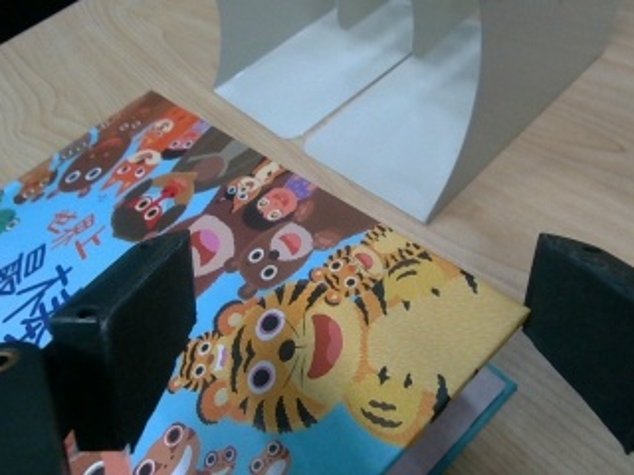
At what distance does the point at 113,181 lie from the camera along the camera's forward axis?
23.1 cm

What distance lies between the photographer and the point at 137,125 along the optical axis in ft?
0.848

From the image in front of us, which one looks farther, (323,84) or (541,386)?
(323,84)

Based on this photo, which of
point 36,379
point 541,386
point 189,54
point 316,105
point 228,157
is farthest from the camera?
point 189,54

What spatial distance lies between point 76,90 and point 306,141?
0.218 meters

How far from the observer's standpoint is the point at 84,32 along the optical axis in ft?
1.299

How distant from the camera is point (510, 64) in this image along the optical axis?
0.151m

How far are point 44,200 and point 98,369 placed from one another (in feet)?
0.691

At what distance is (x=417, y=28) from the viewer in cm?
20.2

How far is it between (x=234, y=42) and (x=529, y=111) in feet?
0.588

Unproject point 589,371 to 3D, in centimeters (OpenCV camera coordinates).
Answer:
(5.0, 2.4, 7.8)

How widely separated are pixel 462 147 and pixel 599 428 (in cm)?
10.0

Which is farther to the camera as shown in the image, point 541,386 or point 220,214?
point 220,214

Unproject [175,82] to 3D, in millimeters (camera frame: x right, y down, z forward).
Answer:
(-98, -108, 298)

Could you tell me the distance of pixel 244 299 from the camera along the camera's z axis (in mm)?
161

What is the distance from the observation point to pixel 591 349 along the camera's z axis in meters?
0.078

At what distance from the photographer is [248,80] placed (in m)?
0.274
